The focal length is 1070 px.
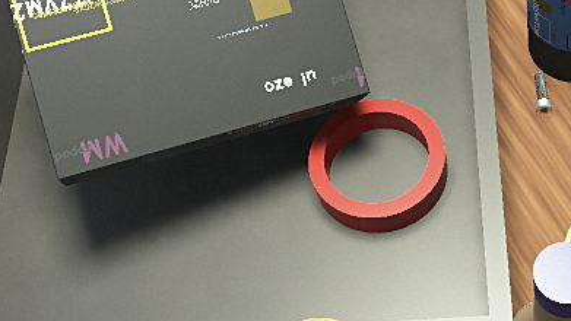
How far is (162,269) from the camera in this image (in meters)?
0.779

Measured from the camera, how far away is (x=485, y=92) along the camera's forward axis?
71.2 cm

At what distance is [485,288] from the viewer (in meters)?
0.719

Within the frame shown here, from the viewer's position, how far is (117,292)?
2.550 ft

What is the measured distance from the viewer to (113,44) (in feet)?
2.364

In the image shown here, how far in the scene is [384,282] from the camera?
0.737 meters
